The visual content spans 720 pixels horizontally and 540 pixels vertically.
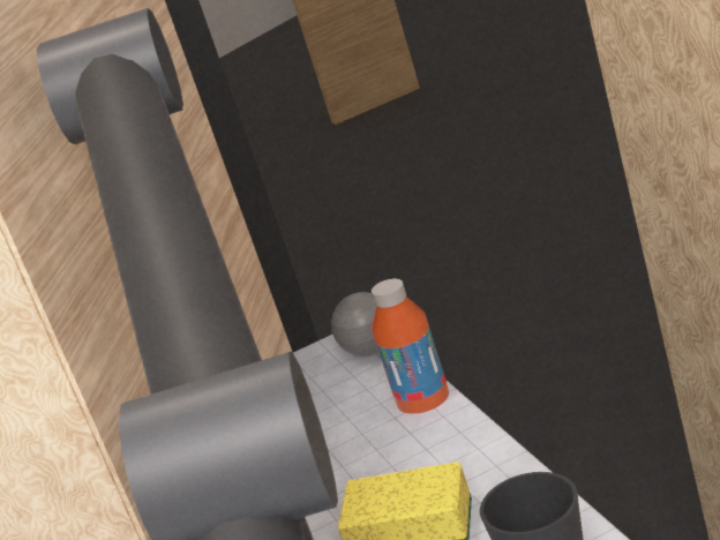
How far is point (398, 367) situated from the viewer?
128.8cm

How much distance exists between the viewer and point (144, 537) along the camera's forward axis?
96.0 centimetres

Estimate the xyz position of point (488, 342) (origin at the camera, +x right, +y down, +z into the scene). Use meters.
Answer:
(0.248, 0.139, 2.672)

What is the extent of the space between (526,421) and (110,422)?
1532mm

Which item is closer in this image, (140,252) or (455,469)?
(140,252)

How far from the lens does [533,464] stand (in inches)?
46.62

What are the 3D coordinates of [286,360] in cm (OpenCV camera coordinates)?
(-3.1, 3.8, 58.2)

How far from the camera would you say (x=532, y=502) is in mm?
1021

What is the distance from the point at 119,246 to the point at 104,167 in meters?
0.08

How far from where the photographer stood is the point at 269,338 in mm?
1290

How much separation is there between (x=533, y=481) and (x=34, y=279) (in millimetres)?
393

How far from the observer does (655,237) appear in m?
1.59

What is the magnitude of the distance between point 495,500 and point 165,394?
1.558 ft

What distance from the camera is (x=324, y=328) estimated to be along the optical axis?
9.586ft

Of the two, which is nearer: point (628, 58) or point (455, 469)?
point (455, 469)

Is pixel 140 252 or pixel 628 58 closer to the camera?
pixel 140 252

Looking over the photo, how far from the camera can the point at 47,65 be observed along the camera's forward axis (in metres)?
0.88
